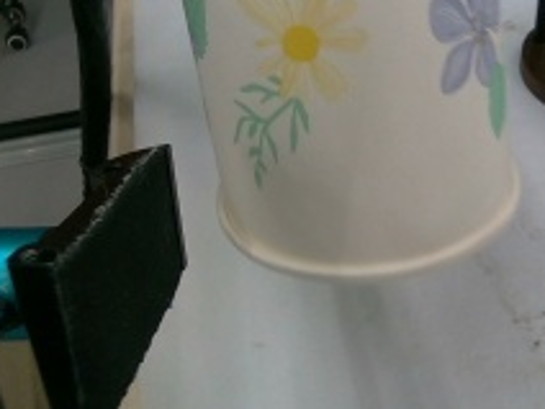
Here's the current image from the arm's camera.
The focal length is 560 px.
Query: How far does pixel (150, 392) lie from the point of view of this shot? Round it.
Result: 8 inches
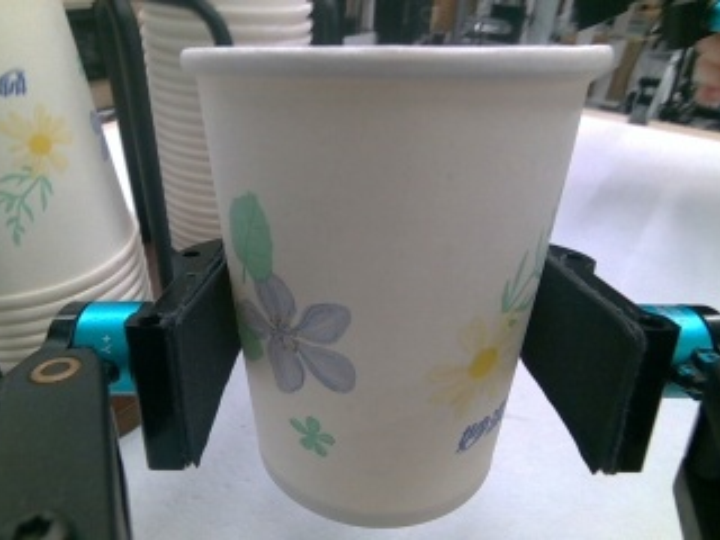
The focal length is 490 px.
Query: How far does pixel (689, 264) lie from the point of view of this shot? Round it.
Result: 11 inches
